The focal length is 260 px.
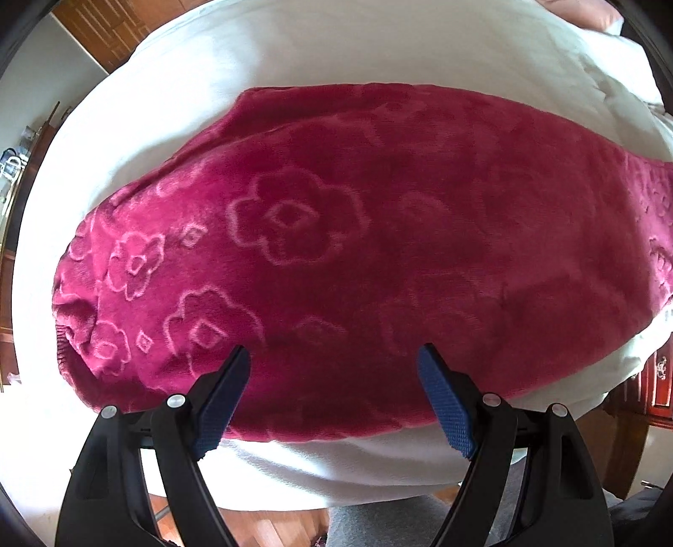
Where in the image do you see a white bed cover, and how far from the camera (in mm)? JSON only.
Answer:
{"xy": [337, 54], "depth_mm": 220}

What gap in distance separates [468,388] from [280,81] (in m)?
0.312

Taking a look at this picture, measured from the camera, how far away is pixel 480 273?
0.547ft

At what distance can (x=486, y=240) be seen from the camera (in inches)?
6.67

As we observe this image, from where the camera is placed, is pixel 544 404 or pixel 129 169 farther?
pixel 129 169

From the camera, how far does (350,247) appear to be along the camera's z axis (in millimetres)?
177

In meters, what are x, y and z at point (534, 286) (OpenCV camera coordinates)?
(0.153, 0.009, 0.162)

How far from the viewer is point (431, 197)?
0.177m

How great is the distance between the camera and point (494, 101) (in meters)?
0.182

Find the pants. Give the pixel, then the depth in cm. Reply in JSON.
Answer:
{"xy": [357, 261], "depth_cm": 17.6}

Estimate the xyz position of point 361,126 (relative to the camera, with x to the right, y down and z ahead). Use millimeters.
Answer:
(20, -115, 183)

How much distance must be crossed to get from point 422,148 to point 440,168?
0.021 m

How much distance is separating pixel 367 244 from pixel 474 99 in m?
0.183

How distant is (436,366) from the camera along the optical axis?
3.71 inches

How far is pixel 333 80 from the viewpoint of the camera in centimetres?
21.7

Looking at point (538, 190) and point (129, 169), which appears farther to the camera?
point (129, 169)

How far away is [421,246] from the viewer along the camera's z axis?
6.81 inches

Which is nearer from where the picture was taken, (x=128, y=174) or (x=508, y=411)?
(x=508, y=411)

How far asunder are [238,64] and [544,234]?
392 millimetres
